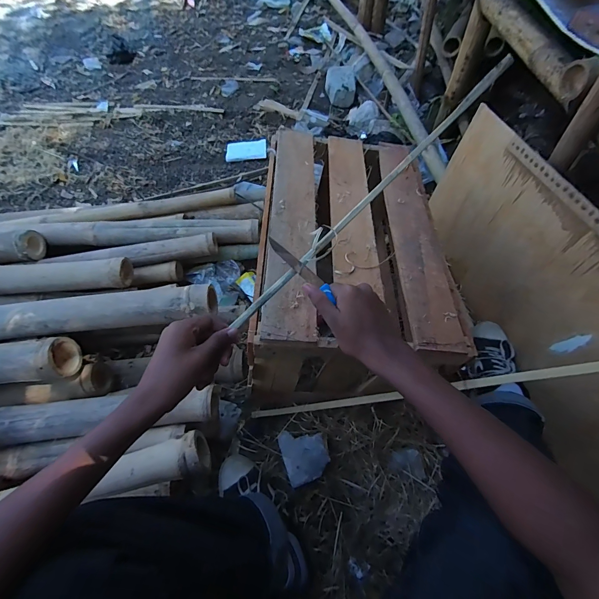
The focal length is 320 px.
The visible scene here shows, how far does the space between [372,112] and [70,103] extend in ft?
5.330

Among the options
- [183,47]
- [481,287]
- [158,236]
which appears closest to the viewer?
[481,287]

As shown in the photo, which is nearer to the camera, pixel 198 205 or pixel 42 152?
pixel 198 205

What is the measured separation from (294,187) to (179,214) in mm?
570

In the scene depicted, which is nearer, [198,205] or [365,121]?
[198,205]

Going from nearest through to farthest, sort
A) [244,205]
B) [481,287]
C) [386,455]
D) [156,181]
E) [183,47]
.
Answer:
[386,455], [481,287], [244,205], [156,181], [183,47]

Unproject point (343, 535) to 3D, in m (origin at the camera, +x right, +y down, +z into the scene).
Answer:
(0.093, 0.498, 0.674)

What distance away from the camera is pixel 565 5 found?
2.280ft

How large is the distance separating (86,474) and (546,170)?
35.56 inches

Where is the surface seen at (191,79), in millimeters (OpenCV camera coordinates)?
(-616, -1252, 1819)

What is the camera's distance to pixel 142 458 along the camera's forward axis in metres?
0.501

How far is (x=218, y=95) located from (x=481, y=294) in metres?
1.627

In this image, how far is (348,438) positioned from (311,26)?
8.036 ft

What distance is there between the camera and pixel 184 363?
341mm

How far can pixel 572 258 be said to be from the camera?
61.2 cm

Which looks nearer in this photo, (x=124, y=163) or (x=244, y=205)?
(x=244, y=205)

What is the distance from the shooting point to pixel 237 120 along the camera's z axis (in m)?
1.543

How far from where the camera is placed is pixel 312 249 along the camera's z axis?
0.414 meters

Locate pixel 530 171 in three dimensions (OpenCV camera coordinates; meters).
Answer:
(0.502, -0.278, 0.696)

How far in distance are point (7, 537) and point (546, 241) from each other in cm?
91.0

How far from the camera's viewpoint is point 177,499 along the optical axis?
0.637 meters

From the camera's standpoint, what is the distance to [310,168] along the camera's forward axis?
2.369 ft

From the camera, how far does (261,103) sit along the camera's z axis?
158.8cm
